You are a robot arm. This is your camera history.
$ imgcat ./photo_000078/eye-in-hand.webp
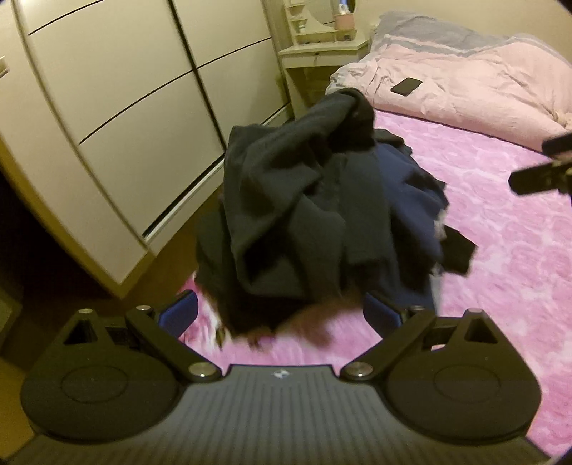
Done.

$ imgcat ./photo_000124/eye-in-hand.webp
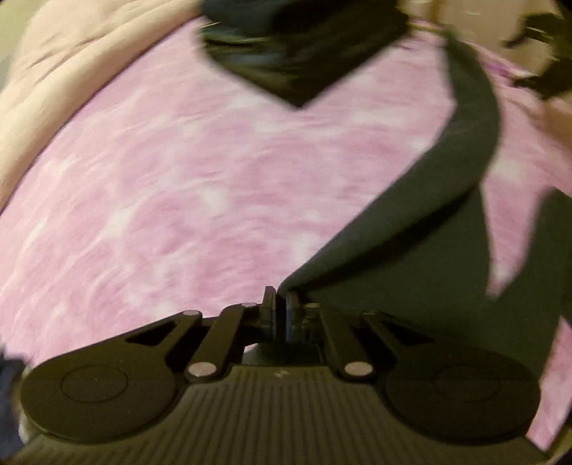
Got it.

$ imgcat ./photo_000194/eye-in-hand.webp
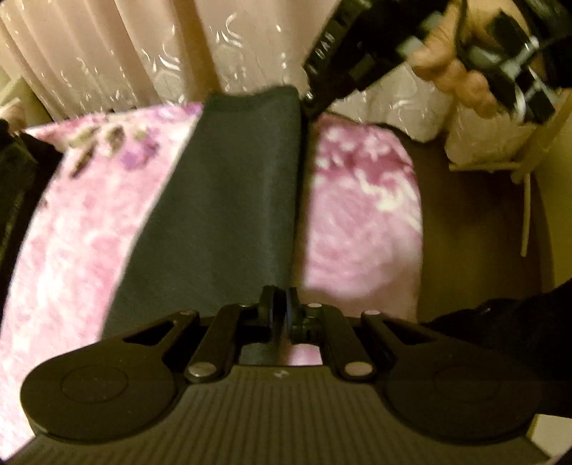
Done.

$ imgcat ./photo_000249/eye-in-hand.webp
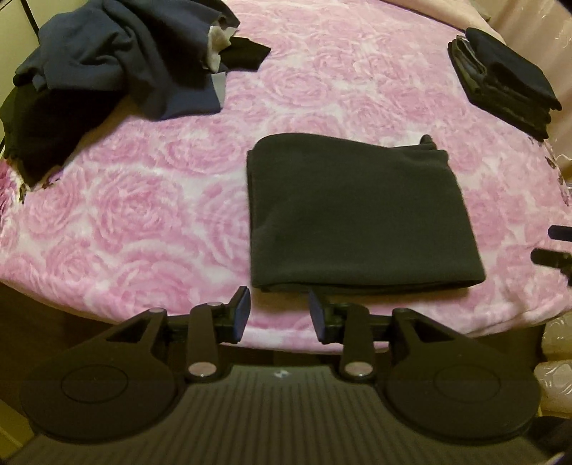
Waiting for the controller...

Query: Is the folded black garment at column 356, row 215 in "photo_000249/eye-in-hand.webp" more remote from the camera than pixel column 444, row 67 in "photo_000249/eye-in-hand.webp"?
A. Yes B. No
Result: B. No
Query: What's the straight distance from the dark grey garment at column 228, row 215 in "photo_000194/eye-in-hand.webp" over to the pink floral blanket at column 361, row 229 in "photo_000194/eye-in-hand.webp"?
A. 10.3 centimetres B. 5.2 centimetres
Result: A. 10.3 centimetres
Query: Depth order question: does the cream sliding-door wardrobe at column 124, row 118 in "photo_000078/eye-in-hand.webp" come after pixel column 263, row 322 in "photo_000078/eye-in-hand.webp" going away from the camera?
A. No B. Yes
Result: B. Yes
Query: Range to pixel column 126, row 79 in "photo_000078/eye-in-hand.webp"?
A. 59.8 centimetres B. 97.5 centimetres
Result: B. 97.5 centimetres
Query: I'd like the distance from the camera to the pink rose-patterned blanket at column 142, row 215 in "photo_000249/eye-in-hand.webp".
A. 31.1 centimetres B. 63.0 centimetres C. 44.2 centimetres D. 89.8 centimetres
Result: A. 31.1 centimetres
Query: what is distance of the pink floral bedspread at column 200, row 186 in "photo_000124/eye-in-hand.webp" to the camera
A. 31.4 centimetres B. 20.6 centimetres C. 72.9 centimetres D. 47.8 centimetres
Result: A. 31.4 centimetres
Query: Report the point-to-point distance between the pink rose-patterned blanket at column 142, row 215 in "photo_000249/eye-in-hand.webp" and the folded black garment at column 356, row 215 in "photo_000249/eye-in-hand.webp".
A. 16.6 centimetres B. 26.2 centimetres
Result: B. 26.2 centimetres
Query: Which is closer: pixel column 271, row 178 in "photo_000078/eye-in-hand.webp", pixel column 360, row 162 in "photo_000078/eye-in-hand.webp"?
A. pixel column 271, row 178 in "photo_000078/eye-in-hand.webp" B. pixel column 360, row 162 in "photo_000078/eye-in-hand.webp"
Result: A. pixel column 271, row 178 in "photo_000078/eye-in-hand.webp"
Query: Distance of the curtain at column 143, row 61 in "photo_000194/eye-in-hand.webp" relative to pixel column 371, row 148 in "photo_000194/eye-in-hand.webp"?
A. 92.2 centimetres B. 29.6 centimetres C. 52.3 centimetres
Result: A. 92.2 centimetres
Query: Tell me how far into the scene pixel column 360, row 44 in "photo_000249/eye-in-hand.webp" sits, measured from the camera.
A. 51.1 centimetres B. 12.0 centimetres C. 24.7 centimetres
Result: A. 51.1 centimetres
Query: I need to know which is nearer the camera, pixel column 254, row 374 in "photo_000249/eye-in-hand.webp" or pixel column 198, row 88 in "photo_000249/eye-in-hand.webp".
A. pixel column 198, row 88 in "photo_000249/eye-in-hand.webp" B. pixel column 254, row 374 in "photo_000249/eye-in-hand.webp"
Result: B. pixel column 254, row 374 in "photo_000249/eye-in-hand.webp"
